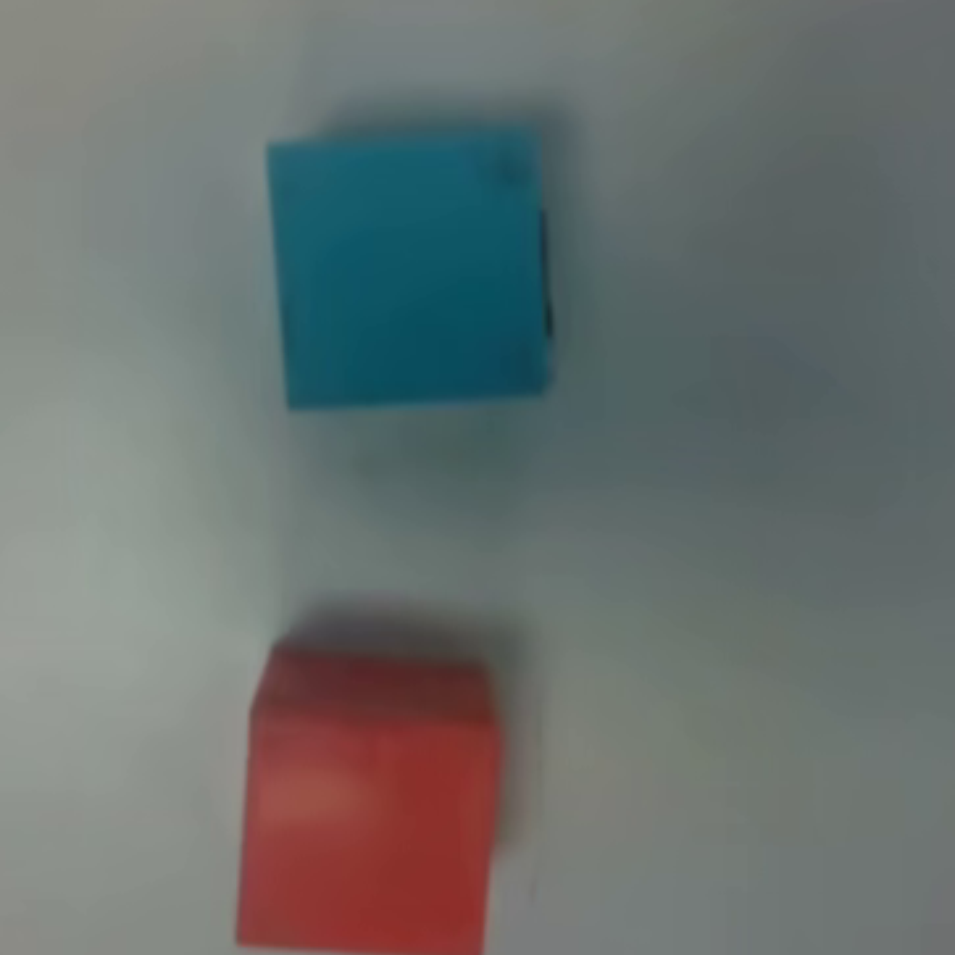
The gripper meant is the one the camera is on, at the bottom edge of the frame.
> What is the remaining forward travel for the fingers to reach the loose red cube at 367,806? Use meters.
0.119
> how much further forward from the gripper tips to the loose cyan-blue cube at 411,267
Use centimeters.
13.8
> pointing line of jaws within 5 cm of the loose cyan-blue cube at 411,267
yes
